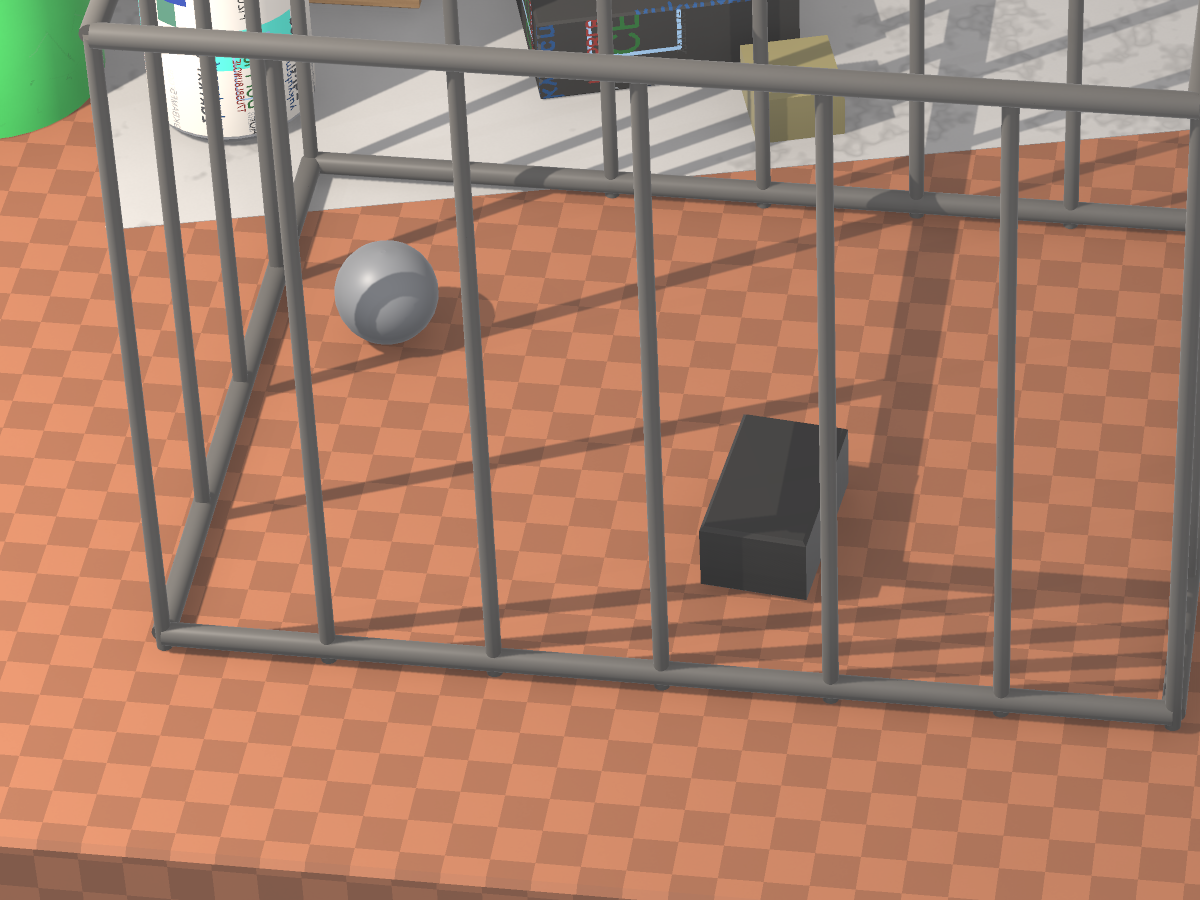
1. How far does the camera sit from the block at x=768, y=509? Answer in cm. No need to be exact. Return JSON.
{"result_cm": 154}
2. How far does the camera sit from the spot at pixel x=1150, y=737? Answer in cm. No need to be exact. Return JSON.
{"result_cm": 150}
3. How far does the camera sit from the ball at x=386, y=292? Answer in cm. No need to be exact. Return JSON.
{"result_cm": 162}
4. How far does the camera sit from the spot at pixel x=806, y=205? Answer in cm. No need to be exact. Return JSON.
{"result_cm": 168}
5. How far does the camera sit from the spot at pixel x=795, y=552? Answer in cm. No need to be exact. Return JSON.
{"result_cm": 154}
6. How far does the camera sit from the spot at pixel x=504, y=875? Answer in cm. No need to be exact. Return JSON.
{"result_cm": 147}
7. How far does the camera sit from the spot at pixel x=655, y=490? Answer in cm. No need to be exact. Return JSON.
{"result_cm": 147}
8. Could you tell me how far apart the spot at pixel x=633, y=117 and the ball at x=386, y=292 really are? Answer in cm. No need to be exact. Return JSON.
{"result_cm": 24}
